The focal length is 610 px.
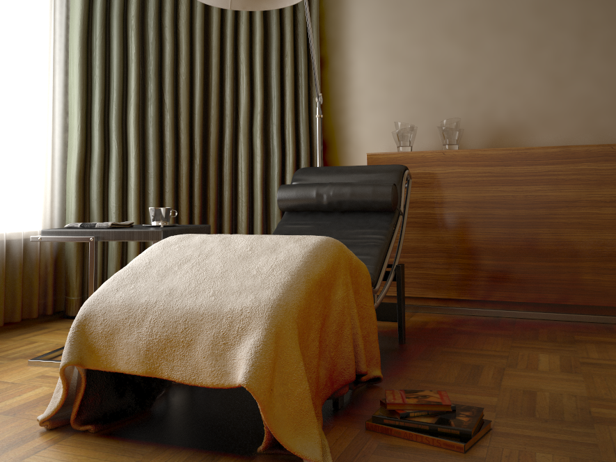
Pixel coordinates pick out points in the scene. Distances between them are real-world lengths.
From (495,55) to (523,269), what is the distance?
1.33 metres

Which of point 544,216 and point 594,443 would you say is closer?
point 594,443

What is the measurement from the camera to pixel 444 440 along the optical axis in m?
1.61

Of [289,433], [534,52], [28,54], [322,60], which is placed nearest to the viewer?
[289,433]

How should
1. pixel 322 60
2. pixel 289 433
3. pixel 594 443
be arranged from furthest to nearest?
pixel 322 60, pixel 594 443, pixel 289 433

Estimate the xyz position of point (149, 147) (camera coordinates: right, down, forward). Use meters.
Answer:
(-0.89, -0.47, 3.43)

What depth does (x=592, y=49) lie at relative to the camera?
3.49m

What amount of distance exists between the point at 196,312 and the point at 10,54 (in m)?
2.14

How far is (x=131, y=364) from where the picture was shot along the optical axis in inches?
63.0

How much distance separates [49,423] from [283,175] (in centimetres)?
234

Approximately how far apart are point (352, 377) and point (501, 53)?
2.56 m

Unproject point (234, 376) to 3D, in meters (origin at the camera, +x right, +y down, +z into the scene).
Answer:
(-0.17, 0.34, 1.48)

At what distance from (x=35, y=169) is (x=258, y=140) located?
50.1 inches

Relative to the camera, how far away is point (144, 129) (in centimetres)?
344

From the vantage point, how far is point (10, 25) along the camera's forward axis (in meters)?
2.97

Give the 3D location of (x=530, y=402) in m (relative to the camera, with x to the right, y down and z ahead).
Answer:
(0.68, 0.52, 1.96)

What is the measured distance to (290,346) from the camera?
5.01ft

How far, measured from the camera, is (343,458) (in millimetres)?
1555

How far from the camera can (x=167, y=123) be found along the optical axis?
347 centimetres

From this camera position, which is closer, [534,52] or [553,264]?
[553,264]

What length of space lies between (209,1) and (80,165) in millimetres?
1371

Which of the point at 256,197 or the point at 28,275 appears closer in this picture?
the point at 28,275

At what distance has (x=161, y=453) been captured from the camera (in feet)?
5.22
